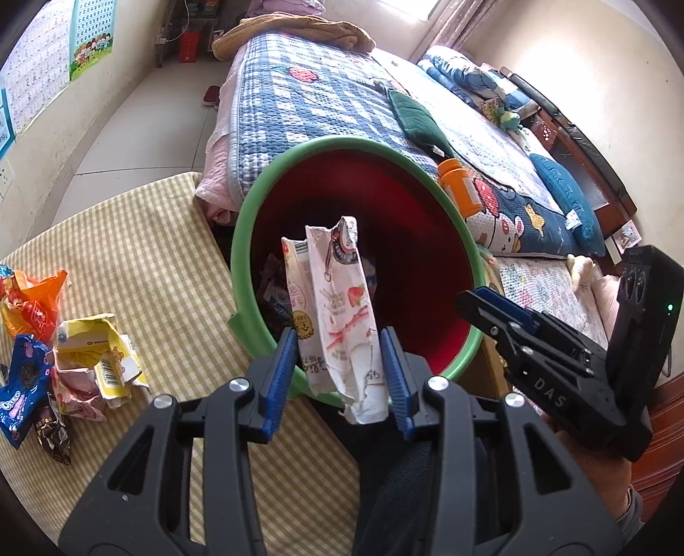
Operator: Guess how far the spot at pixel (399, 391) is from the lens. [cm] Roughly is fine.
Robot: 8 centimeters
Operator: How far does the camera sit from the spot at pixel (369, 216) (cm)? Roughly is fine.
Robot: 34 centimeters
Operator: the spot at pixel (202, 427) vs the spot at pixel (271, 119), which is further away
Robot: the spot at pixel (271, 119)
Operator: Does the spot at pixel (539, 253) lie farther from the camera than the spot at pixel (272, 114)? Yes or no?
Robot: yes
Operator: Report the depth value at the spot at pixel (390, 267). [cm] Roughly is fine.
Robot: 37 centimeters
